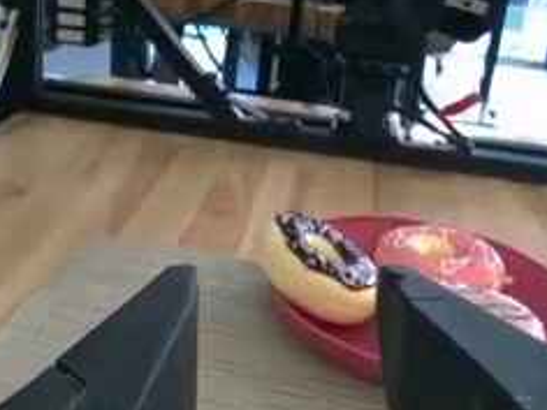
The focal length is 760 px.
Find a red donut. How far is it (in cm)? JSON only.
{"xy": [432, 249], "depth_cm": 49.4}
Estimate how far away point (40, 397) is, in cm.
6.7
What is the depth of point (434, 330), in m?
0.08
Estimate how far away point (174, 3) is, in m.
1.78
